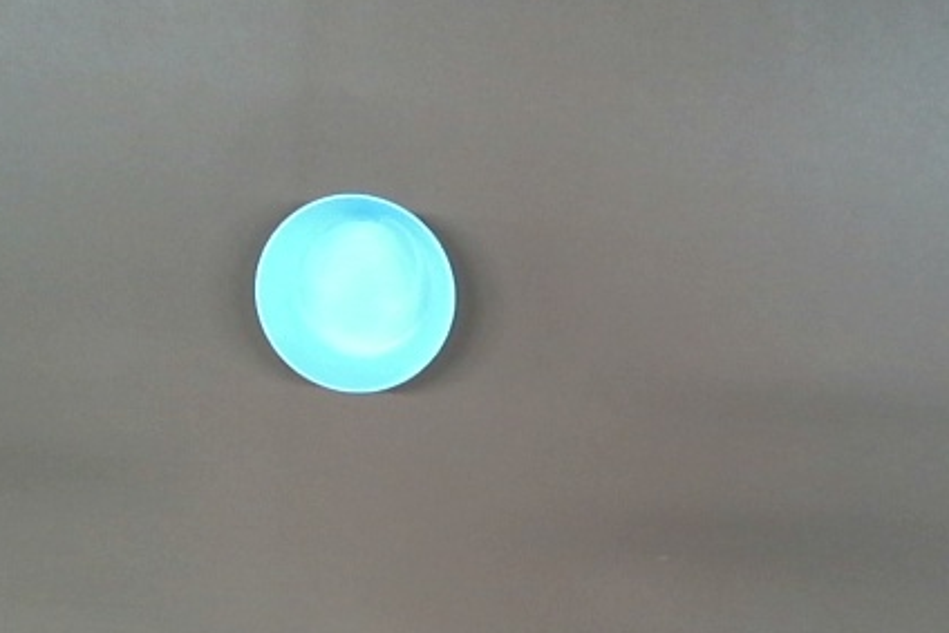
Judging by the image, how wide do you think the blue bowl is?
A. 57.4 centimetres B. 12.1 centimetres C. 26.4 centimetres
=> B.
